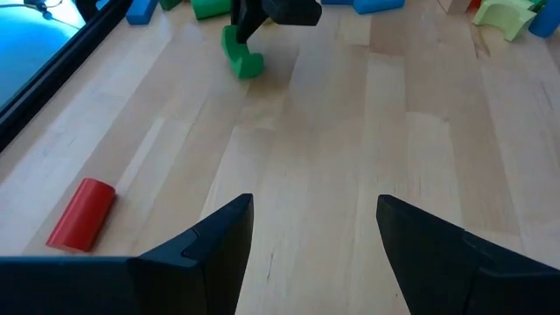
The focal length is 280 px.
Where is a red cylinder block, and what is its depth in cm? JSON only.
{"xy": [81, 214], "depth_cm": 23.5}
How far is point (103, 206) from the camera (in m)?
0.25
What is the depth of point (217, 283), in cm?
6.8
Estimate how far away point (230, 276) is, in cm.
7.8
